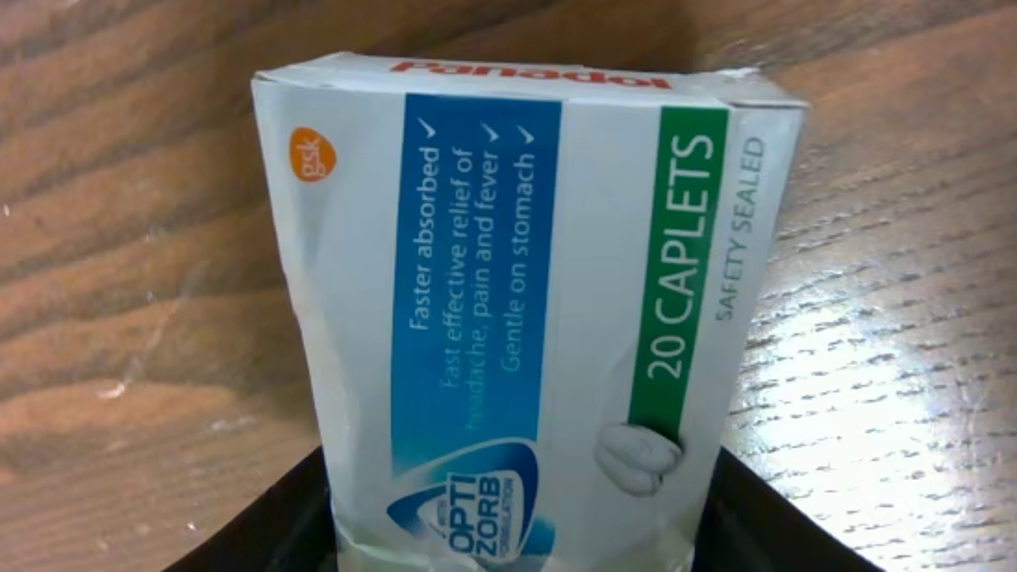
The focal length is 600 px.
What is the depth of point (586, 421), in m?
0.061
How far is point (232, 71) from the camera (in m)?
0.091
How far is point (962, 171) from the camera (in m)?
0.078
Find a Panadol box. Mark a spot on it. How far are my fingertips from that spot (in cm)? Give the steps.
Where the fingertips would meet: at (498, 453), depth ≈ 9.5 cm
Panadol box: at (525, 208), depth ≈ 5.5 cm
Ahead = object depth - fingertip depth = 5.5 - 9.5 = -4.0 cm
Right of the fingertips ≈ 0.3 cm
Down from the fingertips ≈ -3.7 cm
Straight-line distance = √(ahead² + right² + down²) = √((-4.0)² + 0.3² + (-3.7)²) = 5.5 cm
